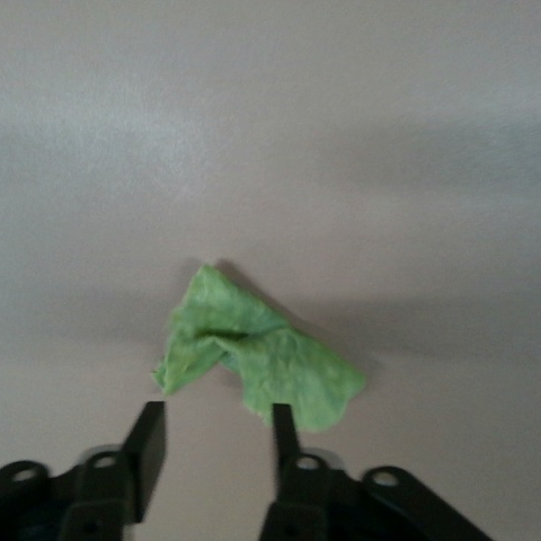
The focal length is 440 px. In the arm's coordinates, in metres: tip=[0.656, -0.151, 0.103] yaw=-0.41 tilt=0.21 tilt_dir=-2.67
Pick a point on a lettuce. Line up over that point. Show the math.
Lettuce: pixel (253, 354)
Going straight down, the gripper lands at: (245, 350)
Gap right in the picture ~ 0.004 m
Gap up in the picture ~ -0.002 m
Picture right, in the arm's axes = (cos(yaw), sin(yaw)) = (cos(-0.41), sin(-0.41)) = (0.917, -0.399)
Picture up, in the arm's axes = (-sin(yaw), cos(yaw)) = (0.399, 0.917)
Move = gap right * picture right + gap up * picture up = 0.004 * (0.917, -0.399) + (-0.002) * (0.399, 0.917) = (0.003, -0.003) m
Goal = tip + move = (0.656, -0.151) + (0.003, -0.003) = (0.659, -0.154) m
Distance to move = sqrt(0.003**2 + (-0.003)**2) = 0.004 m
Lined up before the move (within 0.02 m)? 0.004 < 0.02, so yes
